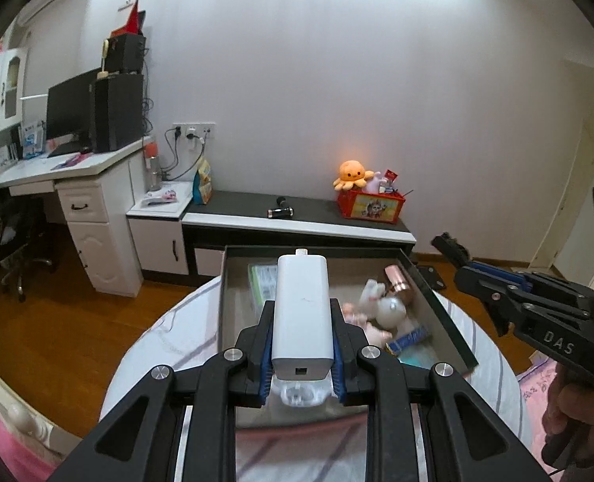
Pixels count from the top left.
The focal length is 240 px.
**Question:** Where in the image do you see a white charger, and how far from the camera (in cm)? Answer "unknown" if you can't see it.
**Answer:** (x=302, y=301), 9 centimetres

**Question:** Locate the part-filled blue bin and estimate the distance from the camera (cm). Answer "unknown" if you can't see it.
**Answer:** unknown

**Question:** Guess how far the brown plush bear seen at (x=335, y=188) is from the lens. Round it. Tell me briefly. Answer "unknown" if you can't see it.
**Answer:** unknown

